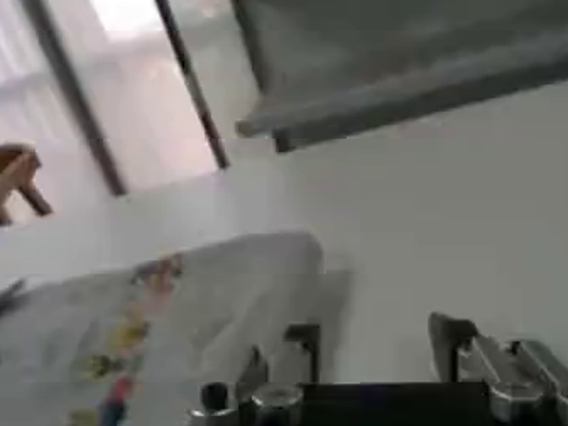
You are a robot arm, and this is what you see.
Query: How much more distant from the viewpoint is pixel [134, 105] than pixel [330, 39]?
a) 0.33 m
b) 0.48 m
Result: b)
Query: What's the depth to pixel [288, 22]?
a) 0.68 m
b) 1.45 m
Result: b)
Query: Pixel [90, 105] is how far from the camera?
a) 1.08 m
b) 1.96 m
Result: b)
Query: Of pixel [276, 49] and pixel [129, 51], which is a longer way from the camera?
a) pixel [276, 49]
b) pixel [129, 51]
Result: b)
